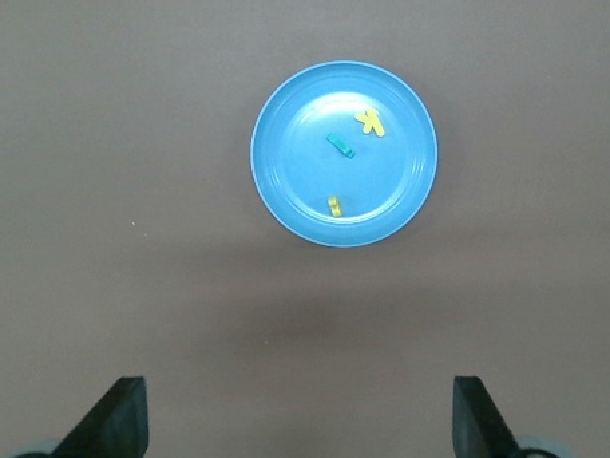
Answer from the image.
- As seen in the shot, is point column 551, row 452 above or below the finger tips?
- In the shot, point column 551, row 452 is below the finger tips.
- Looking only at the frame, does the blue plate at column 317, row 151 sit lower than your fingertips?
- No.
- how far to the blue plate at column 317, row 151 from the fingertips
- It's 16.3 in.
